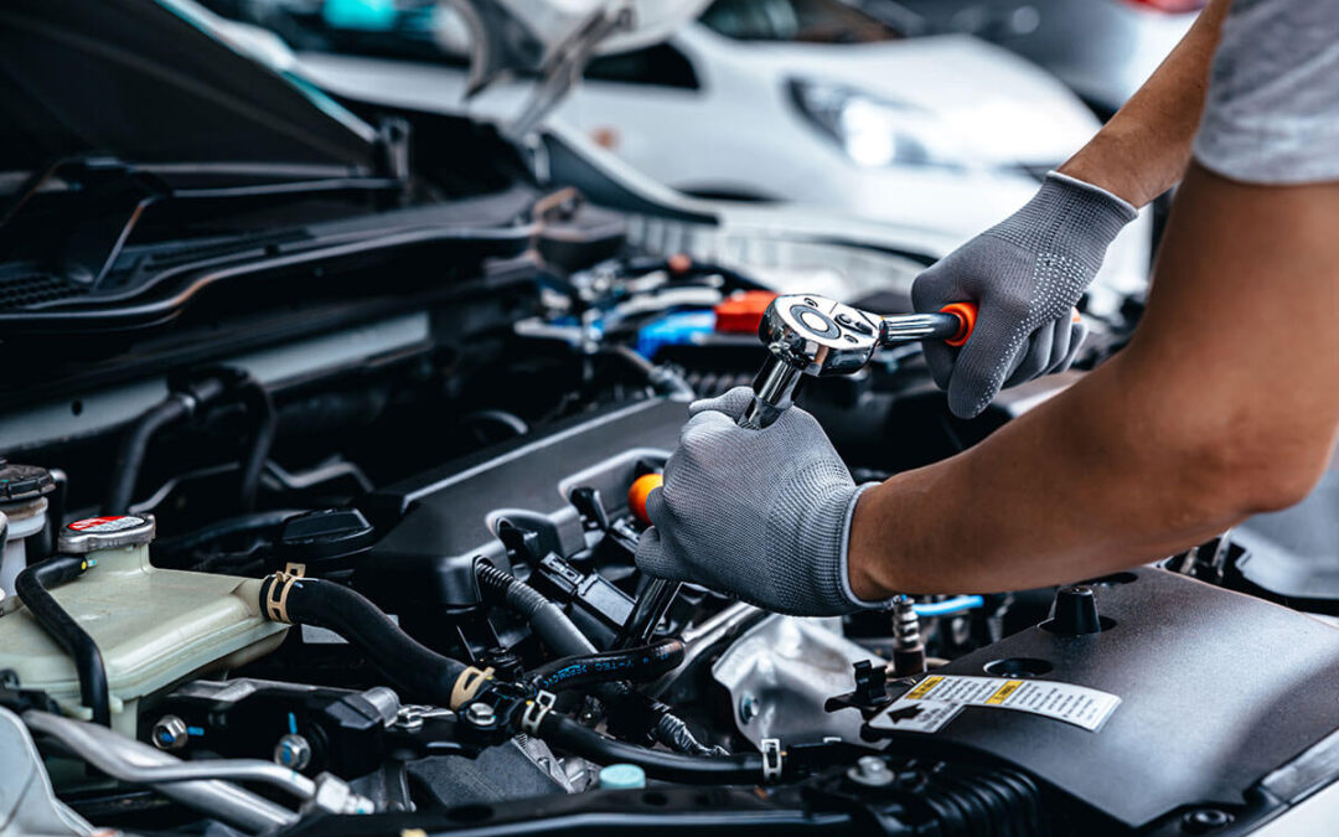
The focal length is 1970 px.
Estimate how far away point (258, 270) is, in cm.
158.1
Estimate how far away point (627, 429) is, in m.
1.531
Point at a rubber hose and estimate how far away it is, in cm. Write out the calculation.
Location: (651, 758)
Edges: (538, 732), (760, 780)
Apparent span = √((760 - 538)² + (780 - 732)²) = 227 px
Physical span ≈ 13.6 cm
Distance = focal length × physical span / apparent span = 1970 × 13.6 / 227 = 118.0 cm
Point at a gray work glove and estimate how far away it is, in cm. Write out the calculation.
Location: (755, 511)
Edges: (681, 444), (863, 606)
Apparent span = √((863 - 681)² + (606 - 444)²) = 244 px
Physical span ≈ 14.9 cm
Distance = focal length × physical span / apparent span = 1970 × 14.9 / 244 = 120.3 cm
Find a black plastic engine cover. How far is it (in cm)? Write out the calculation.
Location: (513, 495)
Edges: (355, 580), (687, 412)
Apparent span = √((687 - 355)² + (580 - 412)²) = 372 px
Physical span ≈ 26.4 cm
Distance = focal length × physical span / apparent span = 1970 × 26.4 / 372 = 139.8 cm
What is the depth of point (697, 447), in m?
1.228
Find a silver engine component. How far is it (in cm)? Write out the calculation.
Location: (790, 680)
Edges: (712, 672), (877, 662)
Apparent span = √((877 - 712)² + (672 - 662)²) = 165 px
Physical span ≈ 12.3 cm
Distance = focal length × physical span / apparent span = 1970 × 12.3 / 165 = 146.9 cm
